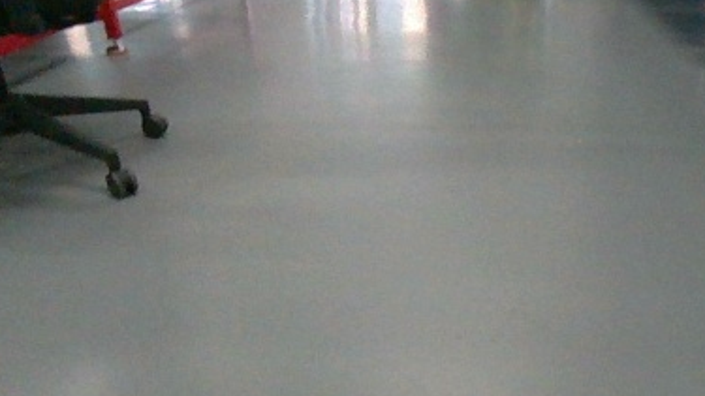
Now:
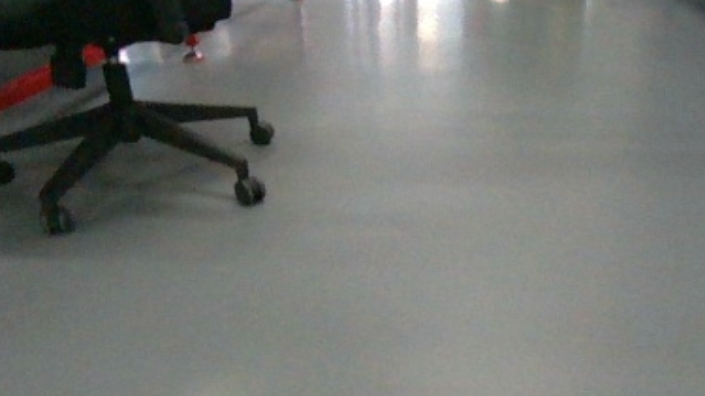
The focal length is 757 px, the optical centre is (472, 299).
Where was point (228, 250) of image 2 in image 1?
[83, 242]
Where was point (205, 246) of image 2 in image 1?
[61, 239]
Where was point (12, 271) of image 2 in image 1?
out of view
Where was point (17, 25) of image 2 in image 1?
out of view
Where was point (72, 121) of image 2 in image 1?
out of view
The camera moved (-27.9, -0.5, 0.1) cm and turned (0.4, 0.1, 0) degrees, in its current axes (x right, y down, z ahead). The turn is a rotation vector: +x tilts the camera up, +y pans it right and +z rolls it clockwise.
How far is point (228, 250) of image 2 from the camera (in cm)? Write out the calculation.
Match in image 1: (83, 242)
Lens distortion: small
With the camera's turn undone = (83, 242) rotated by (-0.4, -0.1, 0) degrees = (82, 247)
Disparity in x = 82 - 228 = -146 px
Pixels from centre = 82 - 472 = -390 px
Depth = (focal length * move right - pixels from centre * move ahead) / disparity = (757 * (-27.9) - (-390) * 0.1) / (-146) = (-21120.3 - (-39)) / (-146) = -21081.3 / (-146) = 144.4 cm
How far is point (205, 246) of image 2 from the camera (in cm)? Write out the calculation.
Match in image 1: (61, 239)
Lens distortion: small
With the camera's turn undone = (61, 239) rotated by (-0.4, -0.1, 0) degrees = (60, 244)
Disparity in x = 60 - 205 = -145 px
Pixels from centre = 60 - 472 = -412 px
Depth = (focal length * move right - pixels from centre * move ahead) / disparity = (757 * (-27.9) - (-412) * 0.1) / (-145) = (-21120.3 - (-41.2)) / (-145) = -21079.1 / (-145) = 145.4 cm
